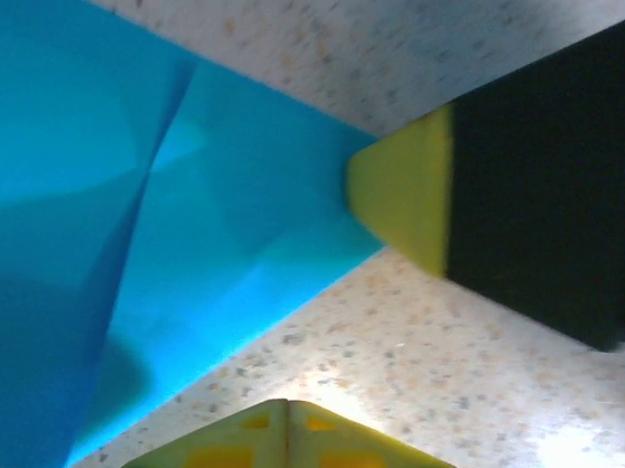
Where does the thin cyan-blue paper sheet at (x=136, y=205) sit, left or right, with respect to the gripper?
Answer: left
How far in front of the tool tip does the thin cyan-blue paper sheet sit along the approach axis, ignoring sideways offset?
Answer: 1.1 inches
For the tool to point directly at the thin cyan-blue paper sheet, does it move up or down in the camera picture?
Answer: up
